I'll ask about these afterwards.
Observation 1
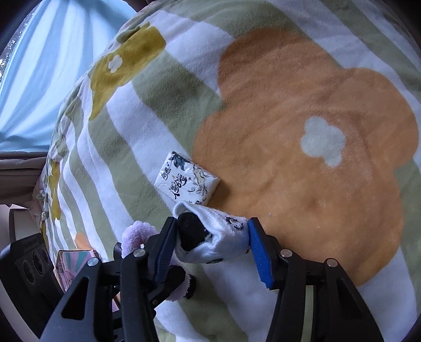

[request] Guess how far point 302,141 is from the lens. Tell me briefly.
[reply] About 12 centimetres.
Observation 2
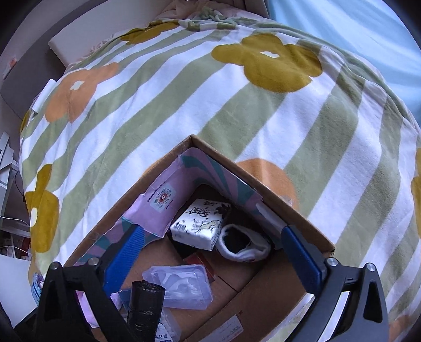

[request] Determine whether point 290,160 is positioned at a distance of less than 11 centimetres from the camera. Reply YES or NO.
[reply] NO
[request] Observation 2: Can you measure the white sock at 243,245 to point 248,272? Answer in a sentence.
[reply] I'd say 4 centimetres.
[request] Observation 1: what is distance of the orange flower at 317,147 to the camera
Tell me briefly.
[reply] About 12 centimetres from the camera.
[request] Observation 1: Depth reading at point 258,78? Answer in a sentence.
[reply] The depth is 14 centimetres.
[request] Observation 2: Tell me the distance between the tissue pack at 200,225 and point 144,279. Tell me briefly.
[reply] Around 11 centimetres.
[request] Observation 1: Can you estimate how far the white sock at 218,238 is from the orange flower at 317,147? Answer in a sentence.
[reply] That's roughly 11 centimetres.
